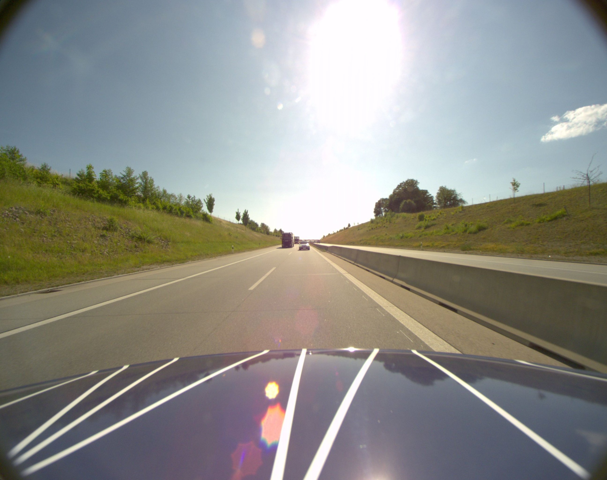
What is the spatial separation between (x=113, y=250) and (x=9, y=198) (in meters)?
7.11

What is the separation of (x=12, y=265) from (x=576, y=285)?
2165cm

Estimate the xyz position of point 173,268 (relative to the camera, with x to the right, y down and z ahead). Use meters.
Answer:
(-9.43, 1.86, 15.29)

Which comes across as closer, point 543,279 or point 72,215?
point 543,279

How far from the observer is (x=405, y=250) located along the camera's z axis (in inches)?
1189

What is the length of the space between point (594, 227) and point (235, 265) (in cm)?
2775

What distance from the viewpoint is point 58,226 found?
46.8 ft

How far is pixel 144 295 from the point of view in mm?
7258

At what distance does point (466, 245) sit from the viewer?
2456 centimetres

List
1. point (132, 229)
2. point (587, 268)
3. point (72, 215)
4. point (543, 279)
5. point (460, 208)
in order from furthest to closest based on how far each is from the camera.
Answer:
point (460, 208) → point (132, 229) → point (72, 215) → point (587, 268) → point (543, 279)

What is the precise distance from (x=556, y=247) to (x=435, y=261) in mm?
10139

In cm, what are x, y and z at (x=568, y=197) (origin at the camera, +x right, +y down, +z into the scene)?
(3033, -516, 2446)

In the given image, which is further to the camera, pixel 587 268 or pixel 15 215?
pixel 15 215

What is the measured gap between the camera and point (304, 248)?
118 feet

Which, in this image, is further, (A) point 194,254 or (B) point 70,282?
(A) point 194,254

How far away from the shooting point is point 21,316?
543cm

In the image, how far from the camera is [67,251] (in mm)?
11711

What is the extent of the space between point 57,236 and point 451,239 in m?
39.7

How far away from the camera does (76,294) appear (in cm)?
772

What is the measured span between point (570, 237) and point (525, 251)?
9.58ft

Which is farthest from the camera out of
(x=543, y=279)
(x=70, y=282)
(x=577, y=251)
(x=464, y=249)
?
(x=464, y=249)

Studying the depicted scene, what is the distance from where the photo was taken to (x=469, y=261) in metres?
15.1

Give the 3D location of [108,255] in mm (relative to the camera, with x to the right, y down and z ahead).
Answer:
(-12666, 863, 13771)
